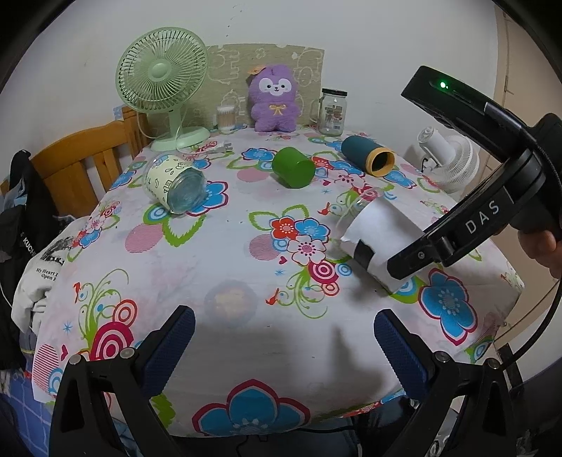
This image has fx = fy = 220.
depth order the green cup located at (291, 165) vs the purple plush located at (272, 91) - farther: purple plush
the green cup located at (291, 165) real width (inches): 3
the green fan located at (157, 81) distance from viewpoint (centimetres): 30
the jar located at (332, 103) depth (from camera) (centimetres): 49
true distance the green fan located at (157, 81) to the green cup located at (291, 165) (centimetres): 36
